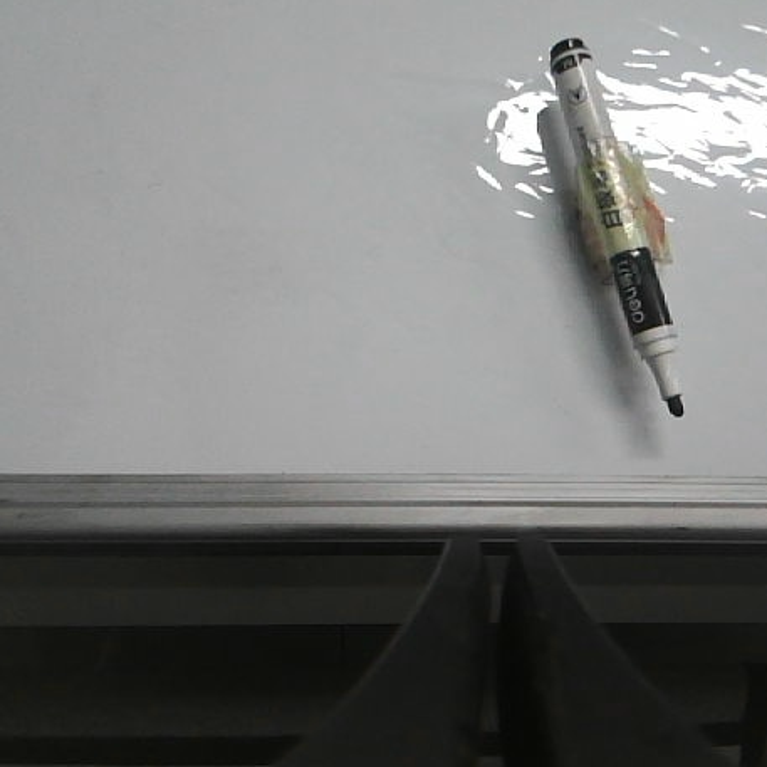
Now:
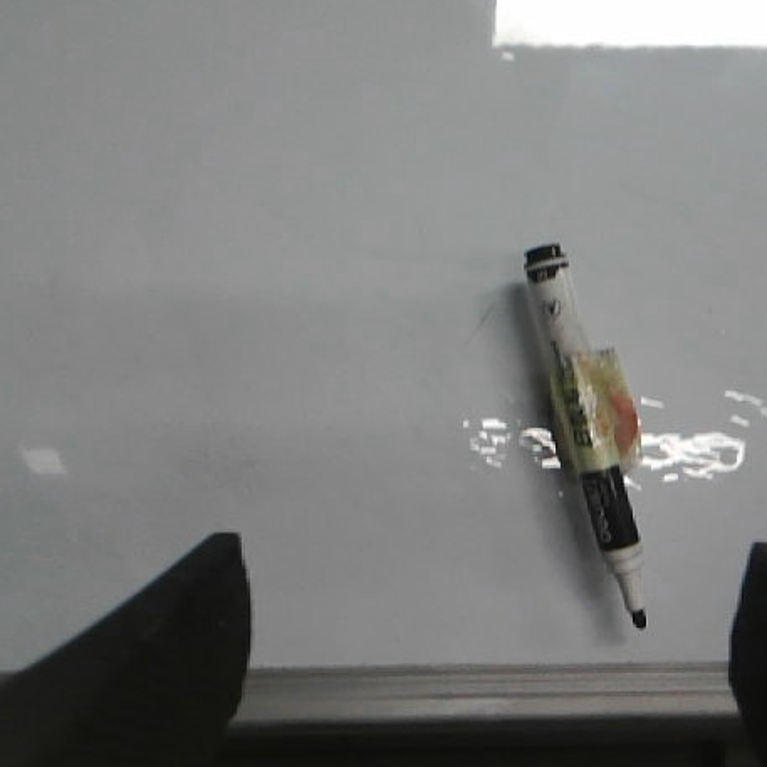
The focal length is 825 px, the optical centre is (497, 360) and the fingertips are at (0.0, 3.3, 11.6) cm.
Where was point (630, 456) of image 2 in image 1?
[657, 251]
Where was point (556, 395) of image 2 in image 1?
[583, 180]
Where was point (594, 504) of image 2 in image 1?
[625, 286]
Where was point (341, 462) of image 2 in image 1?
[365, 268]
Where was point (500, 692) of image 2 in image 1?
[525, 500]
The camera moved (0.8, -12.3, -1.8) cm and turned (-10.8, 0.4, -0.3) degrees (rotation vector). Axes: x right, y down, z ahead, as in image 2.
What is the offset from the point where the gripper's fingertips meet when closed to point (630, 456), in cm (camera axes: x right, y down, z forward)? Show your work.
Same point in image 1: (657, 251)
Lens distortion: small
With the camera's turn undone = (657, 251) rotated by (10.8, -0.4, 0.3) degrees = (659, 88)
Parallax in y = 88 - 456 = -368 px
Pixels from centre = 88 - 360 = -272 px
Depth = (focal length × move down - pixels from centre × move ahead) / parallax = (825 × (-12.3) - (-272) × (-1.8)) / (-368) = (-10147.5 - 489.6) / (-368) = -10637.1 / (-368) = 28.9 cm
Right of the camera = (x - centre x) × depth / focal length = (630 - 497) × 28.9 / 825 = 4.7 cm
Down from the camera = (y - centre y) × depth / focal length = (456 - 360) × 28.9 / 825 = 3.4 cm
Offset = (right, down, depth) - fingertips = (4.7, 3.4, 28.9) - (0.0, 3.3, 11.6) = (4.7, 0.1, 17.3) cm
Would the fingertips close on that exact spot? no
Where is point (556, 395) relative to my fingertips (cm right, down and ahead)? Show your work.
Same point in image 1: (583, 180)
Lens distortion: small
With the camera's turn undone = (583, 180) rotated by (10.8, -0.4, 0.3) degrees = (584, 9)
Parallax in y = 9 - 395 = -386 px
Pixels from centre = 9 - 360 = -351 px
Depth = (focal length × move down - pixels from centre × move ahead) / parallax = (825 × (-12.3) - (-351) × (-1.8)) / (-386) = (-10147.5 - 631.8) / (-386) = -10779.3 / (-386) = 27.9 cm
Right of the camera = (x - centre x) × depth / focal length = (556 - 497) × 27.9 / 825 = 2.0 cm
Down from the camera = (y - centre y) × depth / focal length = (395 - 360) × 27.9 / 825 = 1.2 cm
Offset = (right, down, depth) - fingertips = (2.0, 1.2, 27.9) - (0.0, 3.3, 11.6) = (2.0, -2.1, 16.3) cm
Would the fingertips close on that exact spot? no
